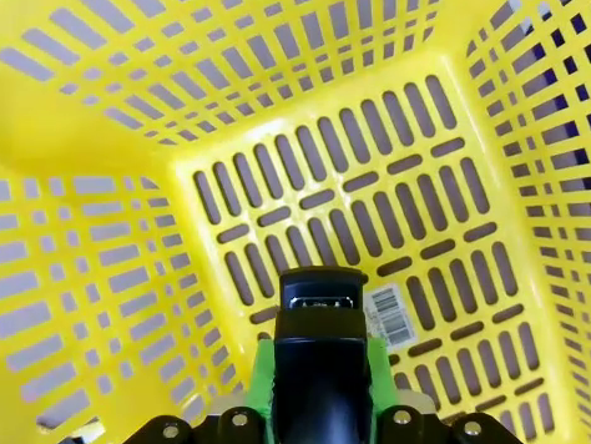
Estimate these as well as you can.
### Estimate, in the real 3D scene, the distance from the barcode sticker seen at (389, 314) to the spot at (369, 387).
approx. 14.9 centimetres

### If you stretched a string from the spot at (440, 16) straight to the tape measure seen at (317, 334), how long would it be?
approx. 17.5 centimetres

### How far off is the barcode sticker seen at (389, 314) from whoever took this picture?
approx. 26.0 centimetres

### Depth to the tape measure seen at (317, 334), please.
approx. 11.9 centimetres

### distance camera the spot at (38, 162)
approx. 16.9 centimetres

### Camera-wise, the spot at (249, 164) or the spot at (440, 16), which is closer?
the spot at (440, 16)

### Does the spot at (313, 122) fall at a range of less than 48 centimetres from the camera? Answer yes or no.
yes

